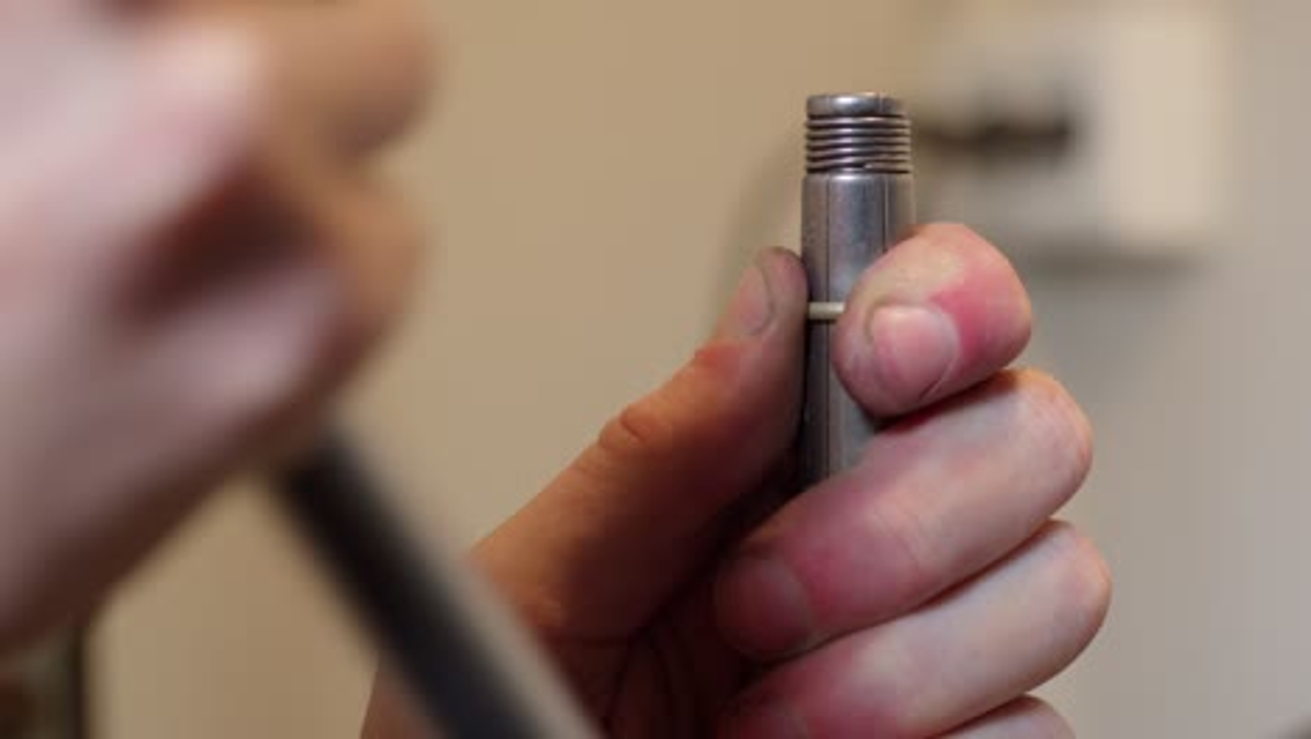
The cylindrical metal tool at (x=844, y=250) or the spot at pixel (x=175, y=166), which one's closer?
The spot at pixel (x=175, y=166), I think.

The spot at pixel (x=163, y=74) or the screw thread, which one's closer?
The spot at pixel (x=163, y=74), I think.

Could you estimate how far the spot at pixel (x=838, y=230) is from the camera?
35.5 cm.

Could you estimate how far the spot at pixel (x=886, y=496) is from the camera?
Somewhere near 37.4 cm.

